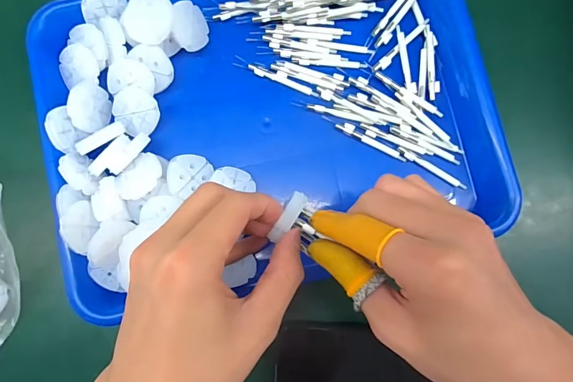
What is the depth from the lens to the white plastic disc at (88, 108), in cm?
27.7
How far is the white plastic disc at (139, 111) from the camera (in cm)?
28.1
